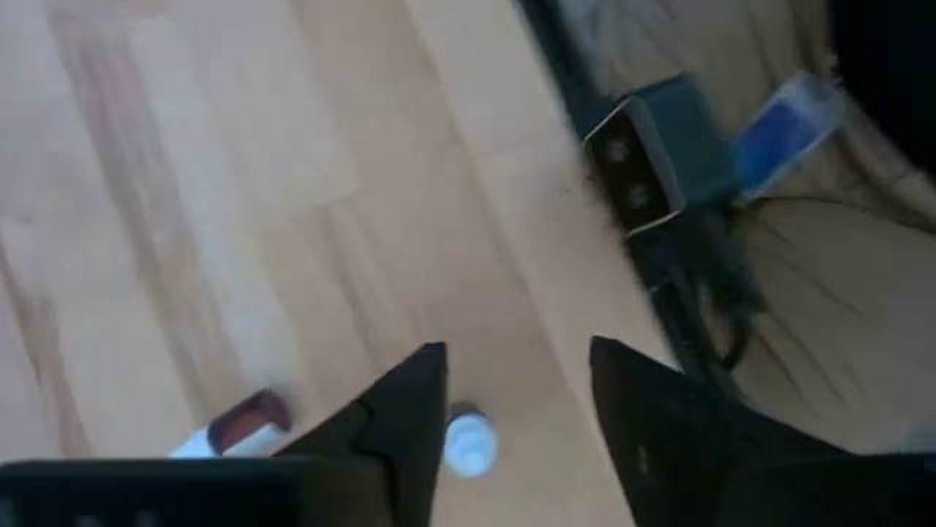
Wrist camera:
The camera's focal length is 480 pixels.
1. Could you tell me the side and height adjustment to line the gripper up with the white cap seen at (470, 434)?
left 0.011m / down 0.044m
2. Measured only along the gripper's pointing direction, how far away from the fingertips is the white cap seen at (470, 434)?
0.026m
